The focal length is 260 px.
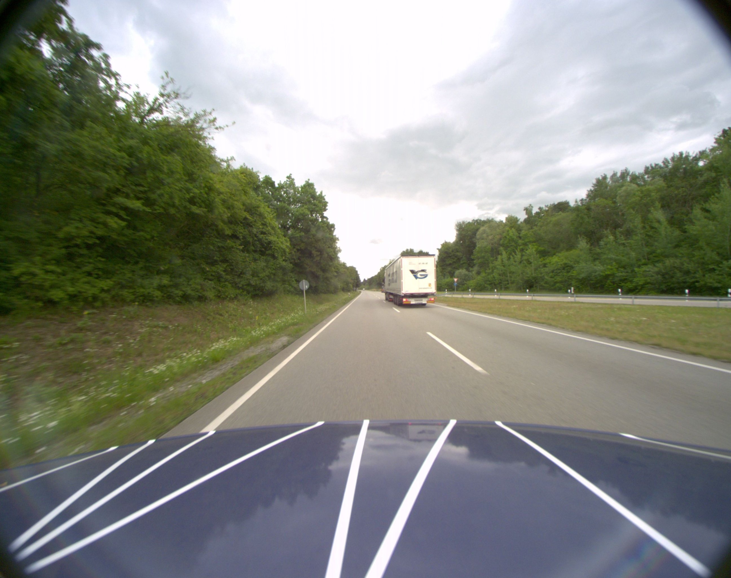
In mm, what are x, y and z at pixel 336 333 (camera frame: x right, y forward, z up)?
(-1196, 9920, -1589)

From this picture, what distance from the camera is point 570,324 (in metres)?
10.6

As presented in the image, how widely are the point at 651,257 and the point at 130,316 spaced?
48.0 metres

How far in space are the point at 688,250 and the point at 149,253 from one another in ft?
161

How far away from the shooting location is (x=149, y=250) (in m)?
10.3

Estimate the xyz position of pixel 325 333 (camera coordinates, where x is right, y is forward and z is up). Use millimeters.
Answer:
(-1574, 9790, -1593)

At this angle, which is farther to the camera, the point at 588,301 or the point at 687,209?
the point at 687,209

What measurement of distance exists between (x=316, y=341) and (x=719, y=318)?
20986 mm

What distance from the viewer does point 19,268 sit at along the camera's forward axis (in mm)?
5747

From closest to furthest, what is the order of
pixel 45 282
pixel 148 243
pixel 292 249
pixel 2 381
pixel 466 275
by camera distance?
pixel 2 381, pixel 45 282, pixel 148 243, pixel 292 249, pixel 466 275

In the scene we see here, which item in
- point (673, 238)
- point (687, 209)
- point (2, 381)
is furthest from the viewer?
point (687, 209)

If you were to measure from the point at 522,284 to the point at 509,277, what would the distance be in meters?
4.23

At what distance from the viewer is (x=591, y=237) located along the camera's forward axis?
49409 mm

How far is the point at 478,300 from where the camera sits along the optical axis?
30.4m

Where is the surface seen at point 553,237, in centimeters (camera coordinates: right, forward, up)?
(4526, 6220, 1312)

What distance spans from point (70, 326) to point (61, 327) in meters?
0.25

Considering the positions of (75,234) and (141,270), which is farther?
(141,270)

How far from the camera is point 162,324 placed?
839 cm

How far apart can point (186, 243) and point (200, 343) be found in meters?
7.68

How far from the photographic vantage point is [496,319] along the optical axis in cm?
1274

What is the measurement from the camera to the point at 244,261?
15119 millimetres

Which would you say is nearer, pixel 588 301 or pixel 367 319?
pixel 367 319

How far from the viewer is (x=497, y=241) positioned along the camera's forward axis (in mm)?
69469
